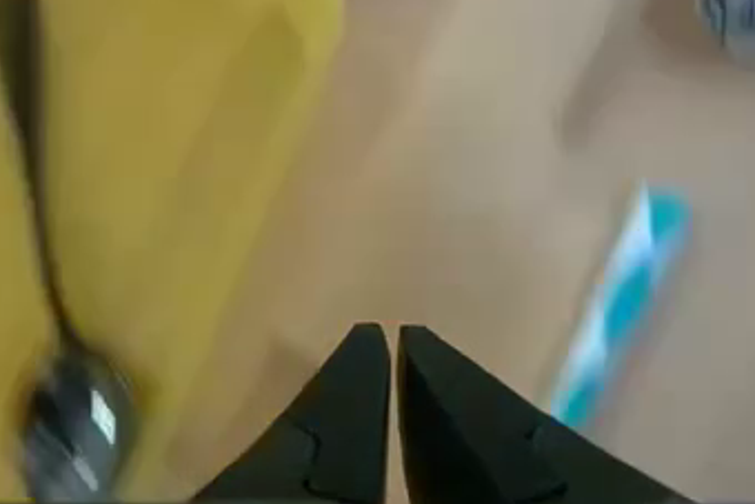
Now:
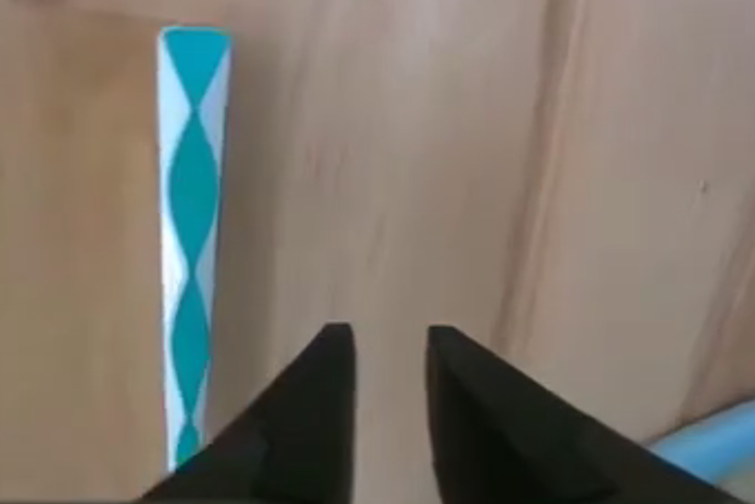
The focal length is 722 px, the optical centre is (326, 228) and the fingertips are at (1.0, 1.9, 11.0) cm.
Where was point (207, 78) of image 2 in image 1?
[669, 229]
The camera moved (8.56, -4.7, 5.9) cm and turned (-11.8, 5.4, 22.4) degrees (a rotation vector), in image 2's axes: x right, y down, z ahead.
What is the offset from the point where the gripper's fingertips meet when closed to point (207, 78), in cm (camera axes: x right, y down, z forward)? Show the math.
Same point in image 1: (669, 229)
Lens distortion: small
With the camera's turn undone = (669, 229) rotated by (11.8, -5.4, -22.4) degrees = (548, -35)
Parallax in x = 548 - 207 = 341 px
Pixels from centre = 548 - 326 = 222 px
Depth = (focal length * move right - pixels from centre * move ahead) / parallax = (722 * 8.56 - 222 * 5.9) / 341 = (6180.32 - 1309.8) / 341 = 4870.52 / 341 = 14.3 cm
Right of the camera = (x - centre x) * depth / focal length = (207 - 326) * 14.3 / 722 = -2.4 cm
Down from the camera = (y - centre y) * depth / focal length = (78 - 228) * 14.3 / 722 = -3.0 cm
Offset = (right, down, depth) - fingertips = (-2.4, -3.0, 14.3) - (1.0, 1.9, 11.0) = (-3.4, -4.9, 3.3) cm
If I closed now, would that point be between the fingertips? no
